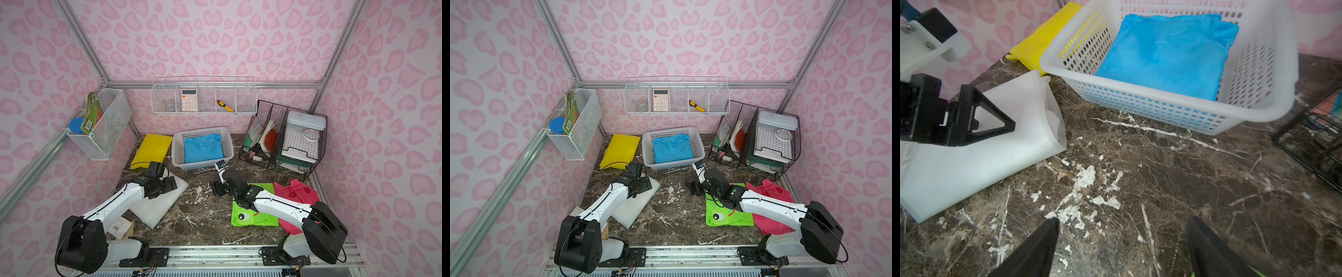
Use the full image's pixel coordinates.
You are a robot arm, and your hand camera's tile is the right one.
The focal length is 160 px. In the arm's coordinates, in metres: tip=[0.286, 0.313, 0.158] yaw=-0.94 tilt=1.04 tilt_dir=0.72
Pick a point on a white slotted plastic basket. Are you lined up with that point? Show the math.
White slotted plastic basket: pixel (1282, 71)
Spot straight below the gripper: (1135, 237)
Gap right in the picture ≈ 0.185 m
Gap up in the picture ≈ 0.150 m
Picture right, in the arm's axes = (cos(yaw), sin(yaw)) = (cos(-0.94), sin(-0.94)) = (0.590, -0.808)
Picture up, in the arm's axes = (-sin(yaw), cos(yaw)) = (0.808, 0.590)
Move = gap right × picture right + gap up × picture up = 0.185 × (0.590, -0.808) + 0.150 × (0.808, 0.590) = (0.230, -0.061) m
Goal = tip + move = (0.286, 0.313) + (0.230, -0.061) = (0.516, 0.252) m
Length of the move = √(0.230² + (-0.061)²) = 0.238 m
Lined up (within 0.02 m)? 0.238 ≥ 0.02, so no
